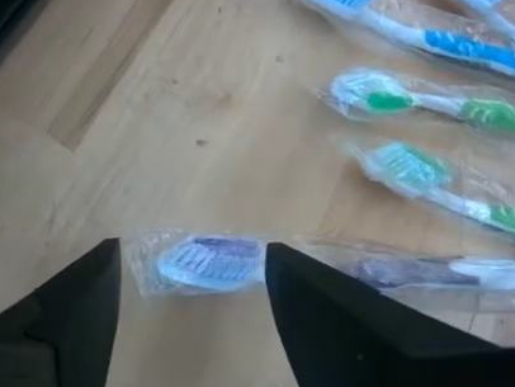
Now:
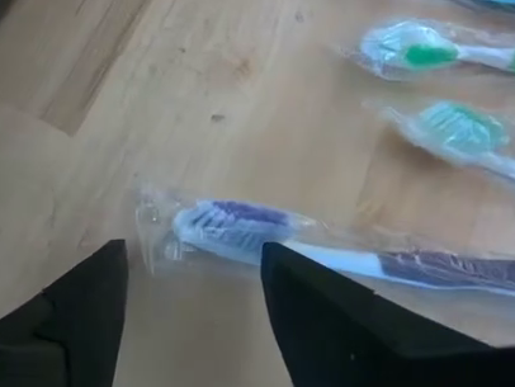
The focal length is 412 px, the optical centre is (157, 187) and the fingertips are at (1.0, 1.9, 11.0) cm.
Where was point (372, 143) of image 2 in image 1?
[337, 174]
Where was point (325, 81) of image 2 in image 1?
[298, 118]
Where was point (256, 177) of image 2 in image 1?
[231, 196]
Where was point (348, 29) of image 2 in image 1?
[321, 73]
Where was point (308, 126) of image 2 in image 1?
[276, 154]
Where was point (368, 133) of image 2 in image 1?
[333, 166]
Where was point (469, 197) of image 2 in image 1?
[419, 225]
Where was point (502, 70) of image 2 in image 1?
[453, 117]
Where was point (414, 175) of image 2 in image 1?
[371, 204]
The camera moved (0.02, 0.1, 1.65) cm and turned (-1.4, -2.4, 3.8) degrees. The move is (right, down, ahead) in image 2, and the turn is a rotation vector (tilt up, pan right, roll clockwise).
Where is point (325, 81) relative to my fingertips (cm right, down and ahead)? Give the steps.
Match in image 1: (298, 118)
Lens distortion: small
Without the rotation = (298, 118) rotated by (1.4, 2.4, -3.8) degrees = (313, 96)
Parallax in y = 96 − 81 = 15 px
Pixels from centre = 96 − 187 = -91 px
Depth = (focal length × move down − pixels from centre × move ahead) / parallax = (412 × 0.1 − (-91) × 1.65) / 15 = (41.2 − (-150.15)) / 15 = 191.35 / 15 = 12.8 cm
Right of the camera = (x − centre x) × depth / focal length = (325 − 157) × 12.8 / 412 = 5.2 cm
Down from the camera = (y − centre y) × depth / focal length = (81 − 187) × 12.8 / 412 = -3.3 cm
Offset = (right, down, depth) − fingertips = (5.2, -3.3, 12.8) − (1.0, 1.9, 11.0) = (4.2, -5.2, 1.8) cm
If I closed now, would that point be between the fingertips? no
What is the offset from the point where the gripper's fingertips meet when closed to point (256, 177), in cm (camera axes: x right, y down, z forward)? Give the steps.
Match in image 1: (231, 196)
Lens distortion: small
Without the rotation = (231, 196) rotated by (1.4, 2.4, -3.8) degrees = (249, 180)
Parallax in x = 249 − 256 = -7 px, too small to triangulate
Depth ≈ 12.6 cm
Right of the camera = (x − centre x) × depth / focal length = (256 − 157) × 12.6 / 412 = 3.0 cm
Down from the camera = (y − centre y) × depth / focal length = (177 − 187) × 12.6 / 412 = -0.3 cm
Offset = (right, down, depth) − fingertips = (3.0, -0.3, 12.6) − (1.0, 1.9, 11.0) = (2.0, -2.2, 1.6) cm
If I closed now, would that point be between the fingertips? no
